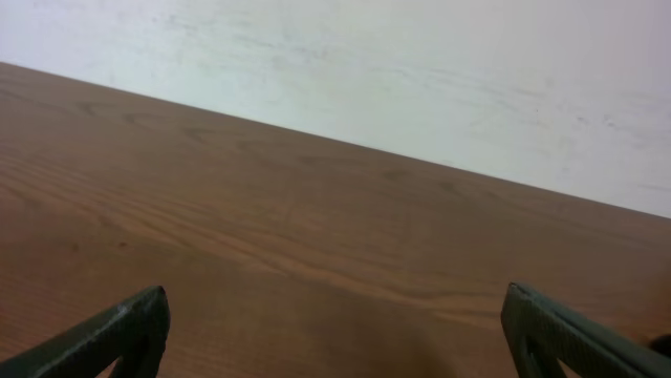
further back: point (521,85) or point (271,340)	point (521,85)
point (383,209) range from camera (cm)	44.6
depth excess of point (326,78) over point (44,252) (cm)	26.0
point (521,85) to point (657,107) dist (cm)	18.8
